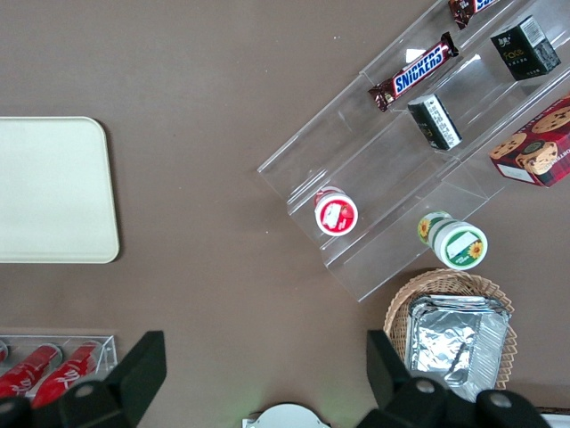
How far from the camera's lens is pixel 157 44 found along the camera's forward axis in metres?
0.557

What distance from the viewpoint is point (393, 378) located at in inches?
4.21

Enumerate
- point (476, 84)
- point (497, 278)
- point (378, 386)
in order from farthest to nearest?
point (497, 278)
point (476, 84)
point (378, 386)

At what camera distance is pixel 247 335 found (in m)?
0.685

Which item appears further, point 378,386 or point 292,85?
point 292,85

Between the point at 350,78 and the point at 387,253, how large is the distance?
289mm

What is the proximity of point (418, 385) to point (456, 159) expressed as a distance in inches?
19.90

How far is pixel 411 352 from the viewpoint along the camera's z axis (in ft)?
1.972

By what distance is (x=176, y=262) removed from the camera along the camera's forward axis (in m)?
0.650

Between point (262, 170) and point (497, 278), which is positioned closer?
point (262, 170)

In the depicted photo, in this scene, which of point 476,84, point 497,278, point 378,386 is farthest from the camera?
point 497,278

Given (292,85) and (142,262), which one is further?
(142,262)

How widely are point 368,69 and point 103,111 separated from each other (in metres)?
0.434

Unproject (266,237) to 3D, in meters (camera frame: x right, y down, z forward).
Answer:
(-0.042, 0.047, 0.632)

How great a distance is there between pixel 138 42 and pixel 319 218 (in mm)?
411

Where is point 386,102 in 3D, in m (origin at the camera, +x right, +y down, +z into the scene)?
(0.136, -0.154, 0.504)

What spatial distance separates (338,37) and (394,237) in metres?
0.331

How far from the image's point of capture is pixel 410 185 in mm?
601

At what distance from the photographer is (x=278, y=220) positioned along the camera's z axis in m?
0.624

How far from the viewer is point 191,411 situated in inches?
29.02

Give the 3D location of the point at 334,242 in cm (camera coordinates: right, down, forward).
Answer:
(7.6, 5.5, 61.3)

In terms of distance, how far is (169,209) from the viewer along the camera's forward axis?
62.4 cm

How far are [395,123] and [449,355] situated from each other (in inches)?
15.63
